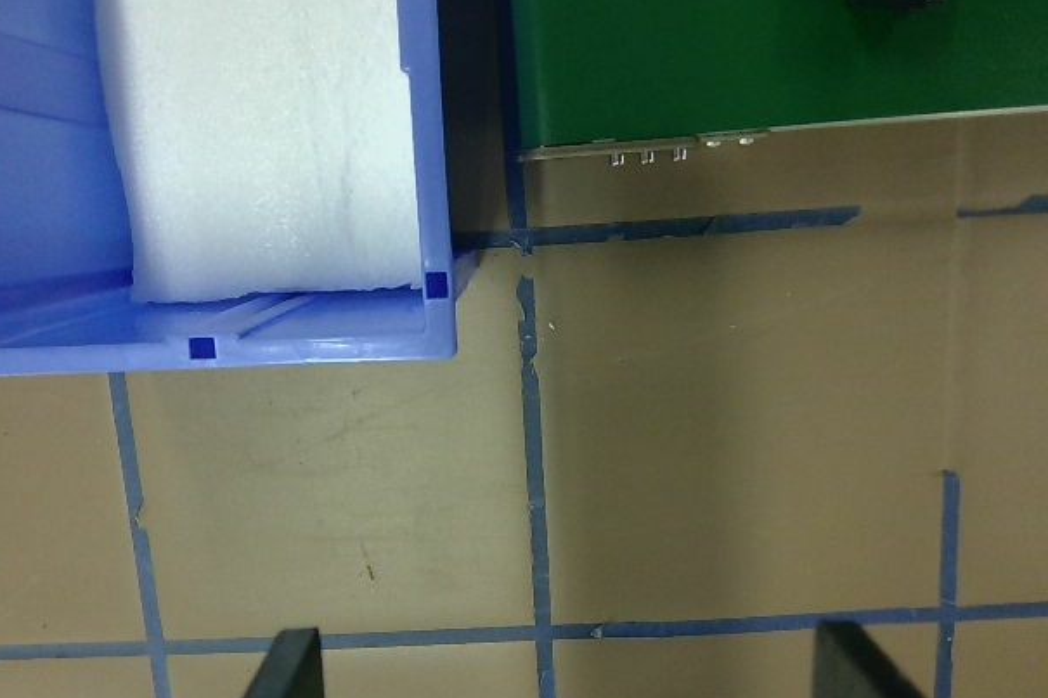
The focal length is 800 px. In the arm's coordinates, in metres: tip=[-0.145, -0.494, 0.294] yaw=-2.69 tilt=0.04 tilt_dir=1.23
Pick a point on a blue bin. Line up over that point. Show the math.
Blue bin: at (33, 210)
Going straight down, the gripper lands at: (537, 383)
Offset right in the image ~ -0.223 m
Offset up in the image ~ 0.098 m
Image right, in the arm's axes = (cos(yaw), sin(yaw)) = (cos(-2.69), sin(-2.69)) = (-0.900, -0.436)
Image up, in the arm's axes = (-sin(yaw), cos(yaw)) = (0.436, -0.900)
Move = offset right * image right + offset up * image up = -0.223 * (-0.900, -0.436) + 0.098 * (0.436, -0.900) = (0.243, 0.009) m
Target = tip + move = (-0.145, -0.494) + (0.243, 0.009) = (0.098, -0.485) m
Distance to move = sqrt(0.243**2 + 0.009**2) = 0.243 m
Lined up before moving (within 0.02 m)? 0.243 >= 0.02, so no
